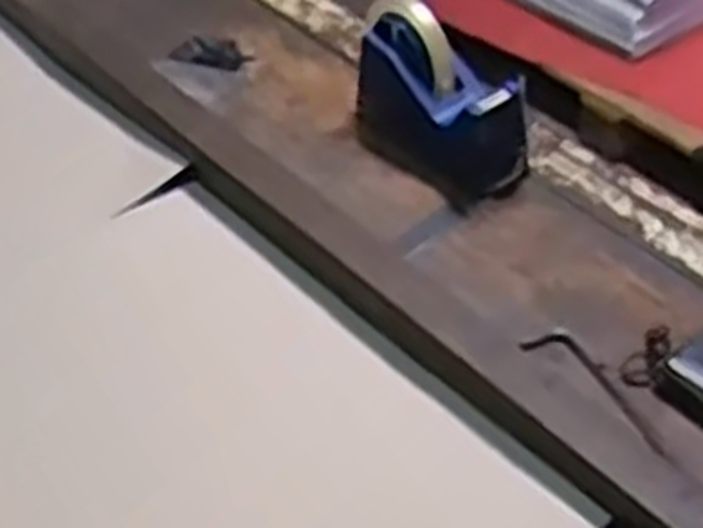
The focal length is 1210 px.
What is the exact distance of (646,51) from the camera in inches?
103.25

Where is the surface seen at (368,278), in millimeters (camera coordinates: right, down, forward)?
(12, 10, 850)

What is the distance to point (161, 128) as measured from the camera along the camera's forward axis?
40.29 inches

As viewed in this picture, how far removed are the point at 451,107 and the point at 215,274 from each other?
0.24 metres

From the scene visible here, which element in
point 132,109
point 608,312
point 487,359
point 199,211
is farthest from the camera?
point 132,109

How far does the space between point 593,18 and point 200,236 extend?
6.144 ft

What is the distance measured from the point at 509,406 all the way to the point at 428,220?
0.23 m

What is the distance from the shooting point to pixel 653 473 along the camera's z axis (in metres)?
0.71

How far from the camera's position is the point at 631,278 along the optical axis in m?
0.90

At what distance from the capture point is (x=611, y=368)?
0.82 metres

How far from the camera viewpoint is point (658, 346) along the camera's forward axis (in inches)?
32.77

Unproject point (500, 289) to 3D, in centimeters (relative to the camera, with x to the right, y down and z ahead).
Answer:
(10.7, 1.8, 87.7)

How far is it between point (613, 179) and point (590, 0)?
5.543 feet

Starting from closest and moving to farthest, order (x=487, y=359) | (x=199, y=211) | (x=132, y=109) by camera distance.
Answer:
(x=487, y=359) → (x=199, y=211) → (x=132, y=109)

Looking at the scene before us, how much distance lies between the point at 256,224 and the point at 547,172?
0.25 m

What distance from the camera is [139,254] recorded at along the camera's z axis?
929 mm

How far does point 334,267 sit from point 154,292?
0.477 ft

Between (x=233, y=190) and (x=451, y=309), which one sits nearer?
(x=451, y=309)

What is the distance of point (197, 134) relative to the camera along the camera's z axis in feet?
3.29

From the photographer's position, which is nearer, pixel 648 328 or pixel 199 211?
pixel 648 328

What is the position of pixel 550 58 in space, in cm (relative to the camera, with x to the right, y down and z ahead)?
(45.8, -47.3, 277.4)

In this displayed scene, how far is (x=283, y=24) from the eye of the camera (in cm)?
117.6

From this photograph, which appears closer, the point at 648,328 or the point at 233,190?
the point at 648,328
